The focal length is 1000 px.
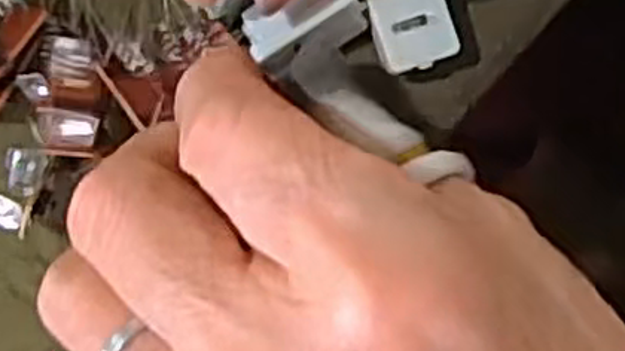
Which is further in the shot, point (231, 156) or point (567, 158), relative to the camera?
point (567, 158)

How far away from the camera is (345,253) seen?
14.4 cm

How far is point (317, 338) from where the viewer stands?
5.75 inches

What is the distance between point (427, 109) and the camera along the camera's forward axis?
0.779 ft

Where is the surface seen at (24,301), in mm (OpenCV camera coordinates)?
(-64, 28, 223)

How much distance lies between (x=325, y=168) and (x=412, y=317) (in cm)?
2.7

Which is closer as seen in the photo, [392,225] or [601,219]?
[392,225]

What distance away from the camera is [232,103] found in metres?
0.166

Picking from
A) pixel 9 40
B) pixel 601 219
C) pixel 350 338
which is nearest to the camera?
pixel 350 338

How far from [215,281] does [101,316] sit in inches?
1.11

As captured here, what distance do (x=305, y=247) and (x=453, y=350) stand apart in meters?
0.026

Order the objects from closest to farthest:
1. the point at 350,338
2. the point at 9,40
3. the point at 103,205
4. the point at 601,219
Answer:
the point at 350,338, the point at 103,205, the point at 9,40, the point at 601,219

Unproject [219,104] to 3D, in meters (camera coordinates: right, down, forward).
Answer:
(-0.016, -0.012, 0.167)

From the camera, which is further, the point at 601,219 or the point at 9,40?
the point at 601,219

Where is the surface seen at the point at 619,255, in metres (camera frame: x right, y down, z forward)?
(0.125, 0.032, 0.408)

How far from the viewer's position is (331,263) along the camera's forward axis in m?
0.145

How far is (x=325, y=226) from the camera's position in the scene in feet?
0.484

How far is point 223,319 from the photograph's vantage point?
0.504 ft

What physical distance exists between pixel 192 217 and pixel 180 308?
0.016 metres

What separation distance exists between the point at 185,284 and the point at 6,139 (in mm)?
90

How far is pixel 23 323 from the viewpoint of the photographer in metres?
0.221

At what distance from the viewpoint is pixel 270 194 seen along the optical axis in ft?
0.508
